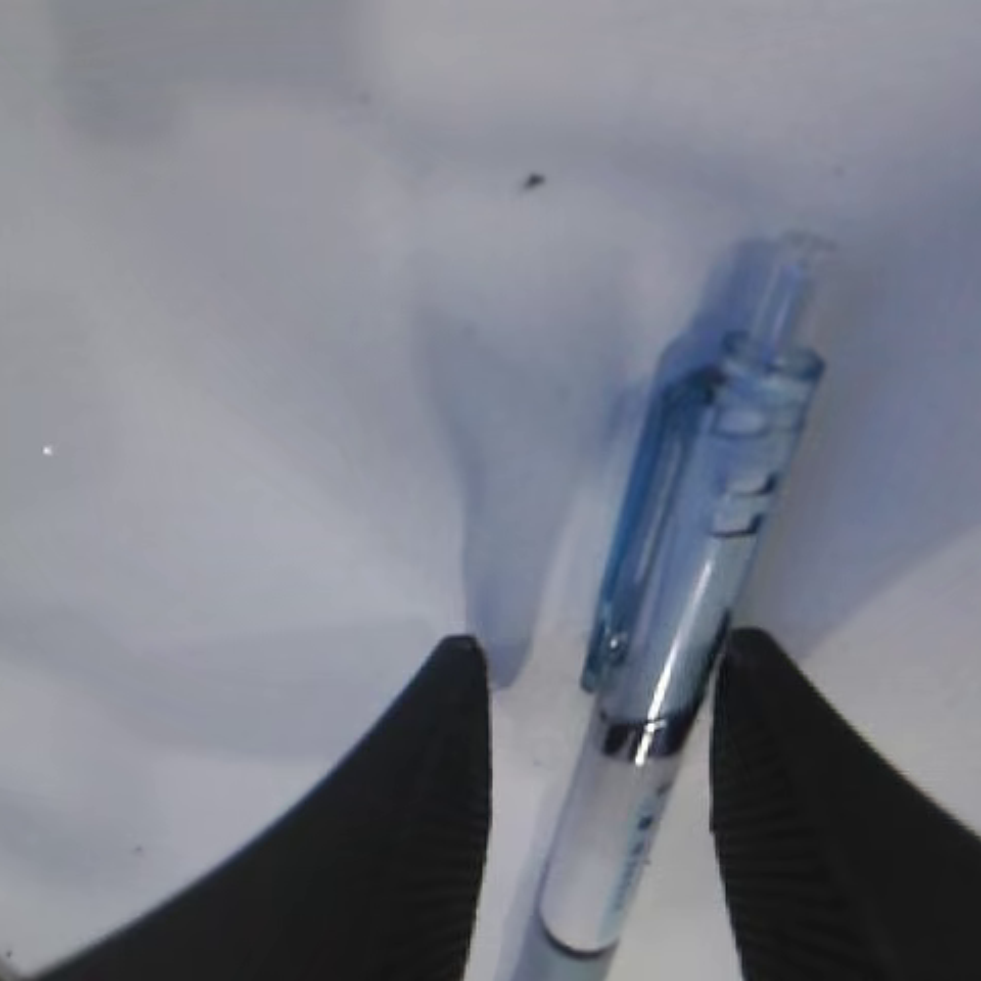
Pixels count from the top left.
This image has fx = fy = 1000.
- Which way is the blue-clipped pen at (685,591) from the hand, and how far along each of the hand's axes in centimeters?
- Right by 1.0 cm; up by 1.5 cm; back by 0.8 cm
